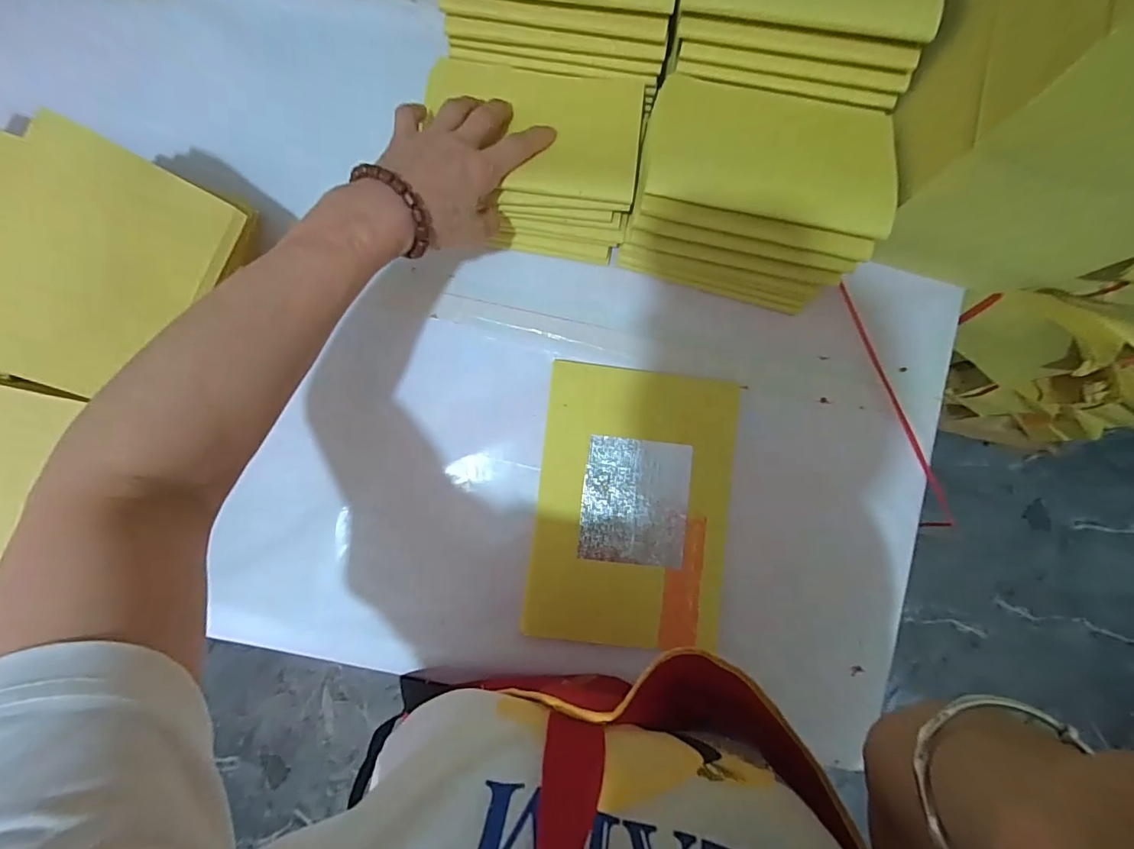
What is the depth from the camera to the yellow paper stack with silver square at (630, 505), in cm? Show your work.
Edges: (650, 371), (617, 646)
Real size across the line of sight ≈ 23.4 cm
Apparent size = √((650 − 617)² + (646 − 371)²) = 277 px
Focal length ≈ 510 px
Distance = focal length × real size / apparent size = 510 × 23.4 / 277 = 43.1 cm
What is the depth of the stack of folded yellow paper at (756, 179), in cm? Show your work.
Edges: (641, 166), (892, 225)
Real size across the line of sight ≈ 19.7 cm
Apparent size = √((892 − 641)² + (225 − 166)²) = 258 px
Distance = focal length × real size / apparent size = 510 × 19.7 / 258 = 38.9 cm
